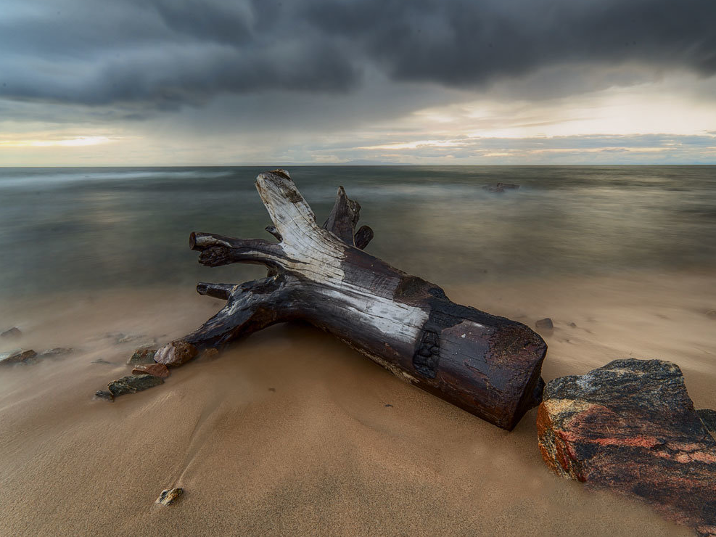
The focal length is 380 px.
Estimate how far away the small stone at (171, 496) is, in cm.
198.6
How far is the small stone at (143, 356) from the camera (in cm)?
357.2
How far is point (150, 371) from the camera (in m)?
3.22
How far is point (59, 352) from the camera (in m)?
3.98
